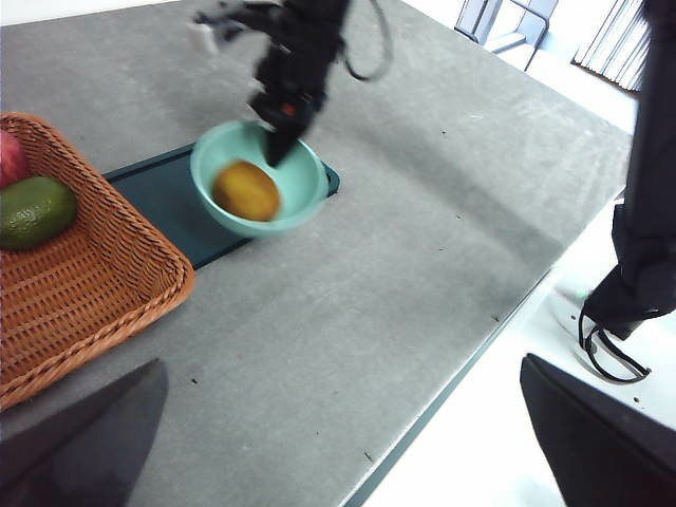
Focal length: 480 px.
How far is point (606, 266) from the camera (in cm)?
63.5
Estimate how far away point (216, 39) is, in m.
0.43
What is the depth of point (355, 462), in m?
0.39
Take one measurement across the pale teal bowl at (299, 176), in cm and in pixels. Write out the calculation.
True size ≈ 13.9 cm
Edge pixels: (191, 154), (318, 208)
Size in pixels = √((318 - 191)² + (208 - 154)²) = 138 px
